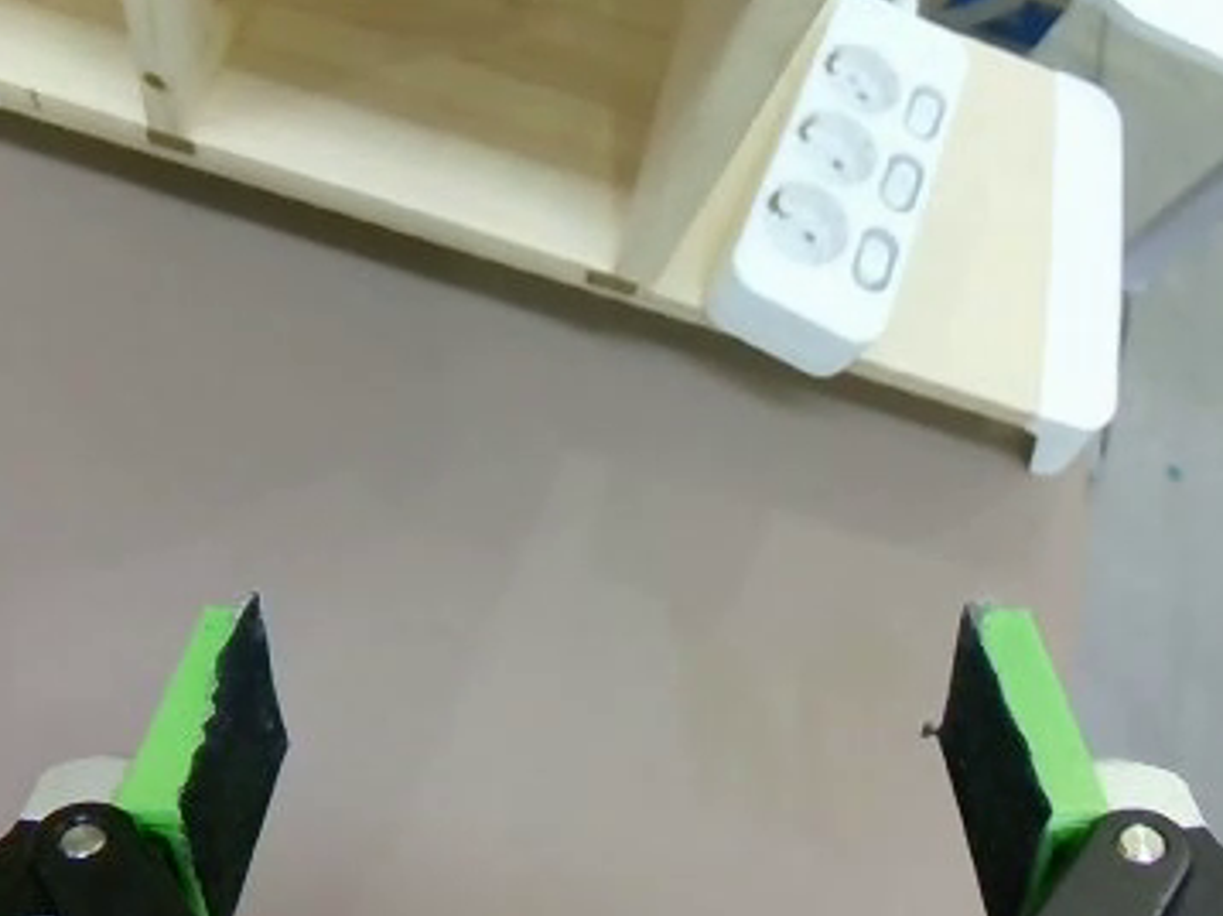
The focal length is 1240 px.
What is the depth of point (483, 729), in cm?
47.9
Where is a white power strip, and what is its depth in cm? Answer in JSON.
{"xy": [807, 288], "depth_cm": 48.3}
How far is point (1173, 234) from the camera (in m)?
1.08
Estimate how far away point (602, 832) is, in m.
0.47
